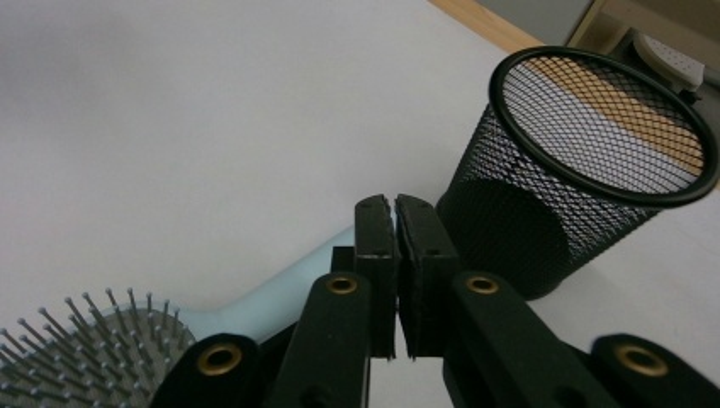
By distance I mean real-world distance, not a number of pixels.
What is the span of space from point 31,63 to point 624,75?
366 mm

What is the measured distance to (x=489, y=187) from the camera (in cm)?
15.9

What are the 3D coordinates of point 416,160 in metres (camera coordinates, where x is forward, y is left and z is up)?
(0.254, -0.040, 0.029)

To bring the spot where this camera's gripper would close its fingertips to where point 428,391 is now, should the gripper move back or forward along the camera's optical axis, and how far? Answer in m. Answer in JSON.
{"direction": "forward", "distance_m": 0.056}

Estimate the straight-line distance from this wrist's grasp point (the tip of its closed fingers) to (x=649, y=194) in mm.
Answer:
90

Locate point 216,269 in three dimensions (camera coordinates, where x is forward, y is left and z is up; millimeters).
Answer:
(190, 74, -34)

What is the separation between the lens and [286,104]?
0.887ft

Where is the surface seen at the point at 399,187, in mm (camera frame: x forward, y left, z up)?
(239, -26, 10)

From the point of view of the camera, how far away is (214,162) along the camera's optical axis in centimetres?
23.0

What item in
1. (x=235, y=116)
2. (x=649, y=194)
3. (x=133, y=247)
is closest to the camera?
(x=649, y=194)

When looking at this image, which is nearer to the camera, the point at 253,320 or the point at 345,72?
the point at 253,320

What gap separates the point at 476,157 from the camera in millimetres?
164

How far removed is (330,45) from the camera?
1.059 ft

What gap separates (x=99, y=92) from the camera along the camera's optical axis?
0.829 feet

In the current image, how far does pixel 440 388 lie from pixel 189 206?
0.16 metres

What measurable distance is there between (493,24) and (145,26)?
14.18 inches

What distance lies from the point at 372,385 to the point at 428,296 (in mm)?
117

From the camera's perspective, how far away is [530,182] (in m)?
0.14

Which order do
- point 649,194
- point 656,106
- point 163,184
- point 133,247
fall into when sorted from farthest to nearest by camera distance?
point 163,184
point 133,247
point 656,106
point 649,194

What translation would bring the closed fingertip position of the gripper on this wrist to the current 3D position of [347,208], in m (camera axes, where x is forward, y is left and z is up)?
(0.111, 0.016, 0.004)

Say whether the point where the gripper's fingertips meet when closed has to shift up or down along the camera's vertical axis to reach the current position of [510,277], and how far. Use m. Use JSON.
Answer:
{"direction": "down", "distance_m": 0.031}

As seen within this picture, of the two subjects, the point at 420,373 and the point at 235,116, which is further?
the point at 235,116

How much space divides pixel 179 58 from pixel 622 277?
342 mm

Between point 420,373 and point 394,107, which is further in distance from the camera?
point 394,107

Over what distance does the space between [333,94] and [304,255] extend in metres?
0.14

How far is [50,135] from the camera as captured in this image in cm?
22.6

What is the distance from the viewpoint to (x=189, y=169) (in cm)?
22.5
